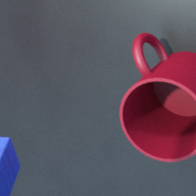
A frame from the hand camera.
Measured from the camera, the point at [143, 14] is 0.33 metres away.
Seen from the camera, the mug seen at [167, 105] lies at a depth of 0.36 metres.
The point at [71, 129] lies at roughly 0.45 metres from the camera.
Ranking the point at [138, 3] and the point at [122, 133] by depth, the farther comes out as the point at [122, 133].
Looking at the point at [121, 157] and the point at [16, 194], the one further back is the point at [16, 194].
